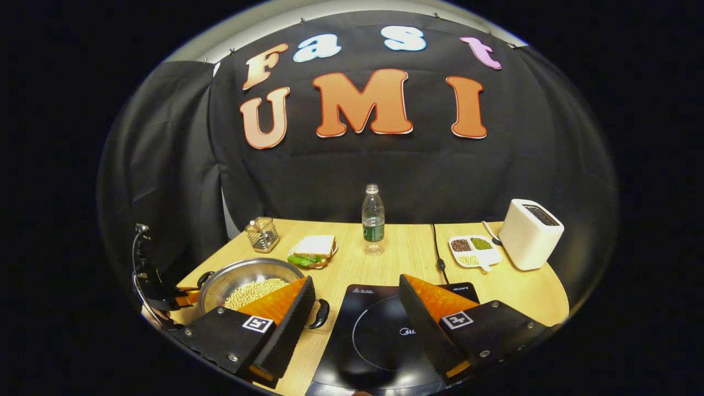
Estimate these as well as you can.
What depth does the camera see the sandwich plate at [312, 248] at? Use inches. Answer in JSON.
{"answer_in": 18.6}

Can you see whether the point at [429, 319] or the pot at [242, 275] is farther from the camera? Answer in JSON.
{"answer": "pot at [242, 275]"}

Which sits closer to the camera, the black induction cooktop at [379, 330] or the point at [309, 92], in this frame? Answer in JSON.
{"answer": "black induction cooktop at [379, 330]"}

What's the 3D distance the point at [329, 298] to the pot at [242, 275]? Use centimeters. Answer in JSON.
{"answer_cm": 22.6}

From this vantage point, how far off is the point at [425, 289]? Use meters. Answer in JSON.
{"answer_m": 0.110}

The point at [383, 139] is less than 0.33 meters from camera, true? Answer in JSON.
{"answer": false}

